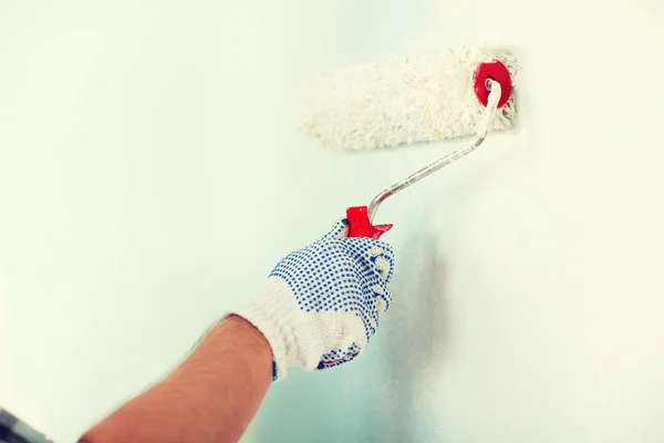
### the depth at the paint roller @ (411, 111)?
90.6 centimetres

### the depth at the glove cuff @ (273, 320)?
78.6 centimetres

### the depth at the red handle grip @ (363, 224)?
87.6 centimetres

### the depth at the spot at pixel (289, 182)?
100.7 centimetres

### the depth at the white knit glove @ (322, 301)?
80.6 centimetres

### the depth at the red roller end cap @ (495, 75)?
86.2 centimetres

